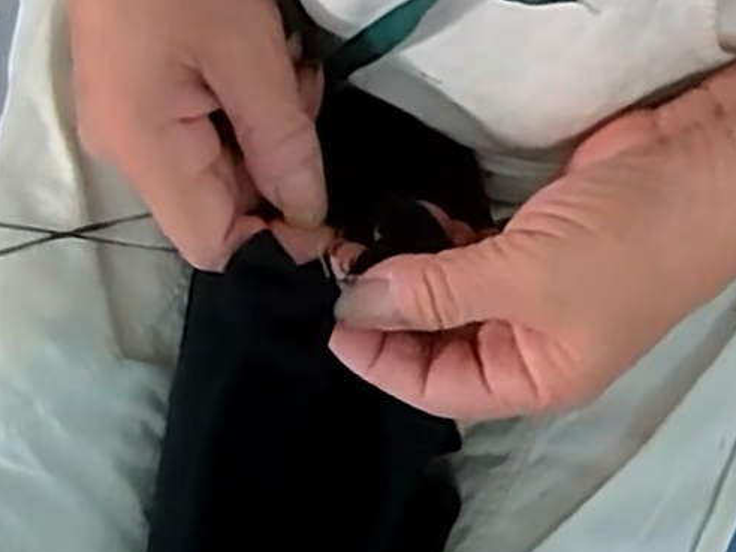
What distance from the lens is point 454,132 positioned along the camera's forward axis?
36.0cm

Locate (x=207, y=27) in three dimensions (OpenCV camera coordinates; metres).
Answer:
(-0.046, -0.070, 0.307)

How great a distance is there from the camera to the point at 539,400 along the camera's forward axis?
1.018 ft

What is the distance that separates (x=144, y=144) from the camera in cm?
30.8

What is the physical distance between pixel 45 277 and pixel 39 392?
42mm

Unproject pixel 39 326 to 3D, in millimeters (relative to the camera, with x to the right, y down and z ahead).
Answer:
(-115, 18, 361)

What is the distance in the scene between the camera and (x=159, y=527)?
1.156 ft

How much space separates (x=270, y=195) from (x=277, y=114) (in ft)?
0.085

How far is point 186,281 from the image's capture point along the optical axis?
38.3 cm

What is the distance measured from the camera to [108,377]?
1.186ft

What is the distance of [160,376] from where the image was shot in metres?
0.372

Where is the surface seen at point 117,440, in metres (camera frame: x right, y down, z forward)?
(-0.088, 0.058, 0.361)

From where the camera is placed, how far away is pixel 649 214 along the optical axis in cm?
28.4

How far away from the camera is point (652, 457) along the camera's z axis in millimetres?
359
